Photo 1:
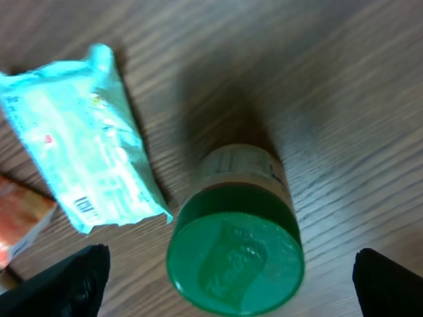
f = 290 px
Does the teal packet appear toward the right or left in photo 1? Left
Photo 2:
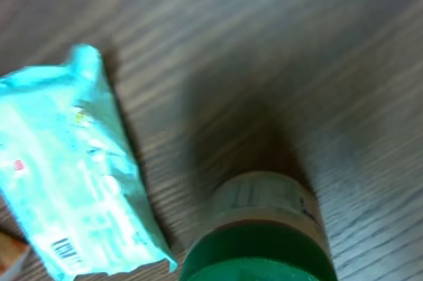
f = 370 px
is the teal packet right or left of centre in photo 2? Left
